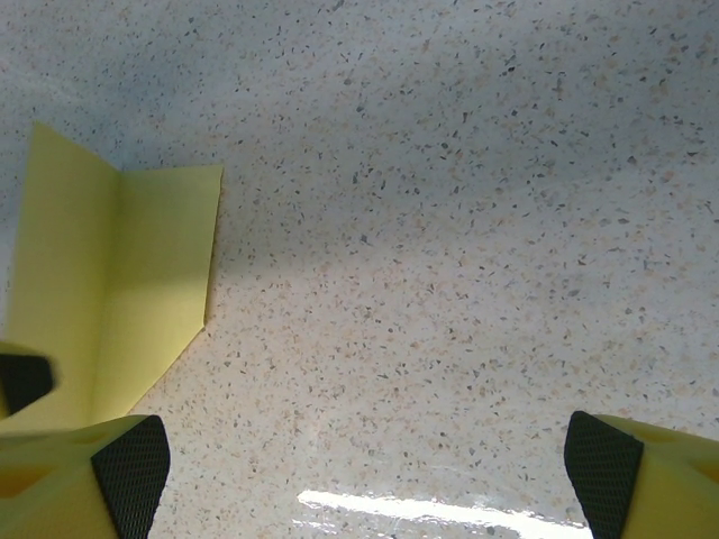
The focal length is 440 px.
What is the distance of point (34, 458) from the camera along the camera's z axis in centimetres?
7.2

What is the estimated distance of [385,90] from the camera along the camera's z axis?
0.723ft

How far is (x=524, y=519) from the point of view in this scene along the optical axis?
18.4cm

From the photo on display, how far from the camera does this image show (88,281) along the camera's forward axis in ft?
0.929

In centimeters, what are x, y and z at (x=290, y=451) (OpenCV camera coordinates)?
(-3.8, 9.5, 23.4)

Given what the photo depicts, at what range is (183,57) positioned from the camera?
0.281 meters

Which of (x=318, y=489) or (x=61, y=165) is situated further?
(x=61, y=165)

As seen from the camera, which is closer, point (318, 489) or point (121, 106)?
point (318, 489)

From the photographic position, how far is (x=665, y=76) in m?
0.171

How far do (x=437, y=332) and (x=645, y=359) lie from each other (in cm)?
8.3

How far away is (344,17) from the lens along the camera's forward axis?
232 millimetres

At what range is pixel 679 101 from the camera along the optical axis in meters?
0.168

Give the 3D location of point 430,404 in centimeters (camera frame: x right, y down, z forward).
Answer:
(3.2, 6.1, 20.4)

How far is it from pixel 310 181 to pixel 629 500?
19.9 centimetres

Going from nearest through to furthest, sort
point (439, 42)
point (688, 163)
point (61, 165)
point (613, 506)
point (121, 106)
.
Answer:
1. point (613, 506)
2. point (688, 163)
3. point (439, 42)
4. point (61, 165)
5. point (121, 106)

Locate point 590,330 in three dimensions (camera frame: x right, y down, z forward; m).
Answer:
(0.093, 0.023, 0.177)

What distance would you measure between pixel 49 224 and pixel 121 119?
9.4cm

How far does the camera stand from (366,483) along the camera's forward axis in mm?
215

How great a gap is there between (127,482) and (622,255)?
181 millimetres

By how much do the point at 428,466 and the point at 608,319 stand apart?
0.334 ft

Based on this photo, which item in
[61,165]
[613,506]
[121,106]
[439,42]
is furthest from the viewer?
[121,106]

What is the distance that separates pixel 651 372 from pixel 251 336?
0.192 m

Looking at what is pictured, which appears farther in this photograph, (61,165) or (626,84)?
(61,165)
